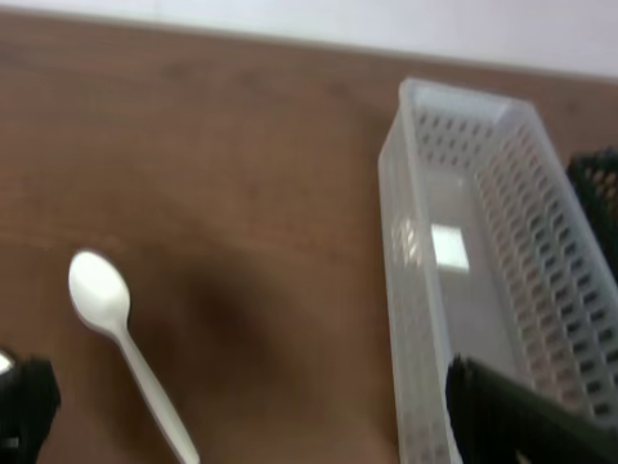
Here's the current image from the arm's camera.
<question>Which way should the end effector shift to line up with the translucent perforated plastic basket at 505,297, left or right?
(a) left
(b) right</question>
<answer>(b) right</answer>
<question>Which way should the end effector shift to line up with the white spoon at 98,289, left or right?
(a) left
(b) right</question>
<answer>(a) left</answer>
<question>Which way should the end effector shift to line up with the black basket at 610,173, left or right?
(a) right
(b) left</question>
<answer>(a) right</answer>
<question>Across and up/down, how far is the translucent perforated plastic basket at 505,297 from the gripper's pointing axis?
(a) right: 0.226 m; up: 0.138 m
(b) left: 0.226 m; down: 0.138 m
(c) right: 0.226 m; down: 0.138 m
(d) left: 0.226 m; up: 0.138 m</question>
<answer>(c) right: 0.226 m; down: 0.138 m</answer>
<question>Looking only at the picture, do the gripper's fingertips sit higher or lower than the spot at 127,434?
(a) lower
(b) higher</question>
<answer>(b) higher</answer>
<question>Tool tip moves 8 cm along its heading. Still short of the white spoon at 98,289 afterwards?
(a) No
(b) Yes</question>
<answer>(b) Yes</answer>
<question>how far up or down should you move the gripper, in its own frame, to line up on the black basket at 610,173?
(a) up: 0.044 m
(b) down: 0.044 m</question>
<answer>(b) down: 0.044 m</answer>
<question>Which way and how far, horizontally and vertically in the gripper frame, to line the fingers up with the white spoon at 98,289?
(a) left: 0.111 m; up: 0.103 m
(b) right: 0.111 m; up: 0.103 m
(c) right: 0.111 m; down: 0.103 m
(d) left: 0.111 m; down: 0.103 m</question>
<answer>(d) left: 0.111 m; down: 0.103 m</answer>
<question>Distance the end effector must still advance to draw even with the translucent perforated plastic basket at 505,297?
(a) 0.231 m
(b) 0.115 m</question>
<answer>(a) 0.231 m</answer>
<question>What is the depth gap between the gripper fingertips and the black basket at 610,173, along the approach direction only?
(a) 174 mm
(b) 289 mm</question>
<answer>(b) 289 mm</answer>
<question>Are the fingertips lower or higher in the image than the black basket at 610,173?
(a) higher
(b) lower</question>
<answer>(b) lower</answer>
